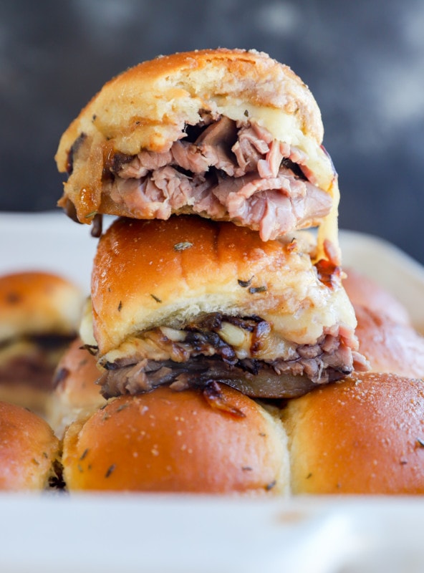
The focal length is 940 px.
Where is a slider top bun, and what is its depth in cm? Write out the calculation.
Location: (176, 109)
Endpoints: (58, 150), (316, 102)
Size in pixels = sqrt((316 - 58)**2 + (150 - 102)**2) = 262 px
Actual size ~ 6.5 cm
Depth = focal length * actual size / size in pixels = 940 * 6.5 / 262 = 23.3 cm
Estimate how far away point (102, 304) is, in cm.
23.3
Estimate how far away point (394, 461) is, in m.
0.215
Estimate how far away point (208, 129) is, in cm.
23.4
